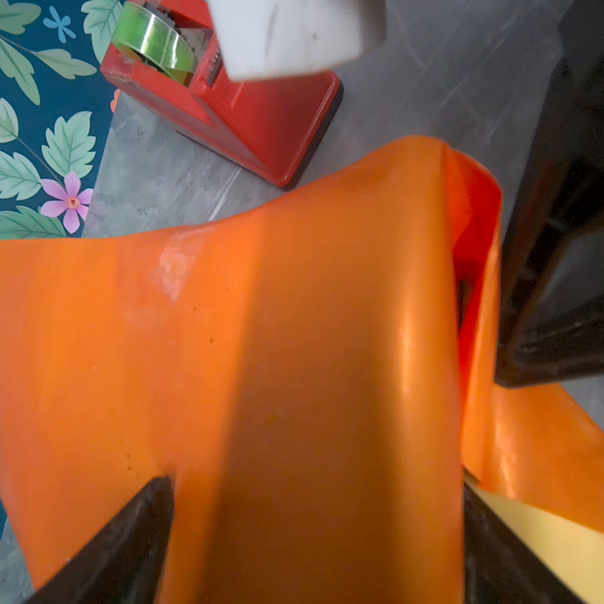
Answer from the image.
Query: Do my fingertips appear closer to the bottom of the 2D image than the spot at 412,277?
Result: yes
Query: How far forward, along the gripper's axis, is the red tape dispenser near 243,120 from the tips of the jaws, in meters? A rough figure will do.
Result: 0.12 meters
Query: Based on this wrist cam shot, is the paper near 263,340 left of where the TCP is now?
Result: yes
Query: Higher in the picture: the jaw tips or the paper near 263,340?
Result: the paper near 263,340
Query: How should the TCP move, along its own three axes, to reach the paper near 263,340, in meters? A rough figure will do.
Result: 0.01 meters left, 0.04 meters up and 0.01 meters forward
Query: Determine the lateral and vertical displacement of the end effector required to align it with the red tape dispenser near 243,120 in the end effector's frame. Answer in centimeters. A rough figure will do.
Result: 3 centimeters left and 9 centimeters up
